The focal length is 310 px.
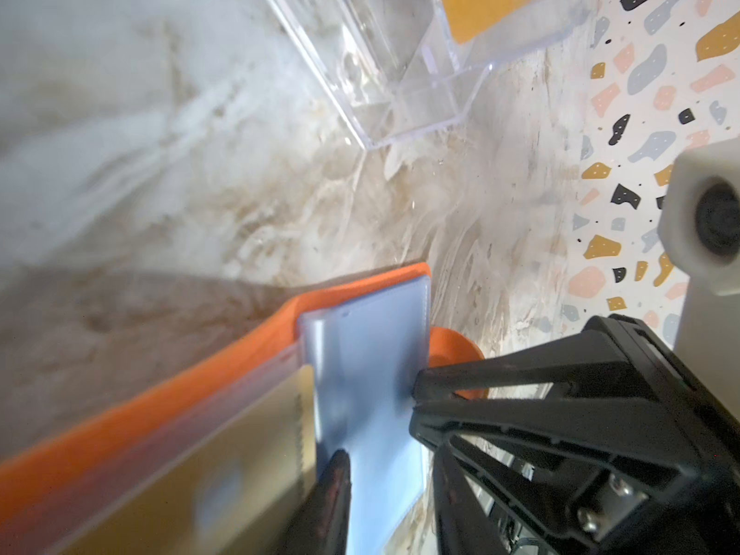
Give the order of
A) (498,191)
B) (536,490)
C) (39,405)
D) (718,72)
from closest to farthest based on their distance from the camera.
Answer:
(39,405), (536,490), (498,191), (718,72)

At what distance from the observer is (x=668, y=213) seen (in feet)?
0.287

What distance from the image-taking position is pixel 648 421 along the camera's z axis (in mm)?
88

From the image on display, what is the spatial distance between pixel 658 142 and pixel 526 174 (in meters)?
0.405

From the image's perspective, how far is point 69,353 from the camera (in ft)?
0.177

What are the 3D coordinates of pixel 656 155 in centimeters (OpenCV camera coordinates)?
(45.1, -17.9, 46.7)

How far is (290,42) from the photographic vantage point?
0.079 meters

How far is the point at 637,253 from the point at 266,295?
0.639 m

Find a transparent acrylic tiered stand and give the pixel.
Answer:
[386,72]

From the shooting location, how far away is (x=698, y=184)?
7.8 centimetres

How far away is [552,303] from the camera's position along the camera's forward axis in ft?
1.362

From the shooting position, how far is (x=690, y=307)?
0.344 ft

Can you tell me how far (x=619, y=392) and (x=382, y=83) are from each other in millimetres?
135

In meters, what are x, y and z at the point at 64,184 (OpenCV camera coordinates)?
(-0.047, -0.013, 0.052)

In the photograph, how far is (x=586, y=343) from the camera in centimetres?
12.0

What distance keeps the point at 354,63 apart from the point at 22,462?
4.23 inches

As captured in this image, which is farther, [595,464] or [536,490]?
[536,490]

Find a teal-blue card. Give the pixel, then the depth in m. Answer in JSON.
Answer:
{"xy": [366, 360], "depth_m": 0.104}

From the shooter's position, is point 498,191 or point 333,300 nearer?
point 333,300
